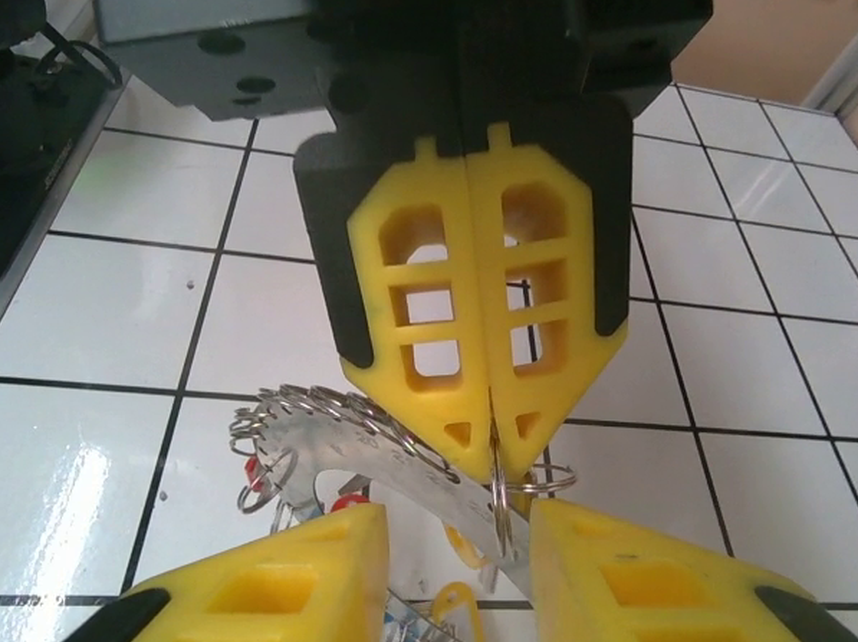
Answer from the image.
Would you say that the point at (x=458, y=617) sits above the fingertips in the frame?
No.
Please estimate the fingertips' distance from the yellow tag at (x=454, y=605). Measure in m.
0.197 meters.
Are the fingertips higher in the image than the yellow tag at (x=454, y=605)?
Yes.
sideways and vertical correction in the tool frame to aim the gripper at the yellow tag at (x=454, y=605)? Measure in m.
Right: 0.001 meters, then down: 0.163 meters.
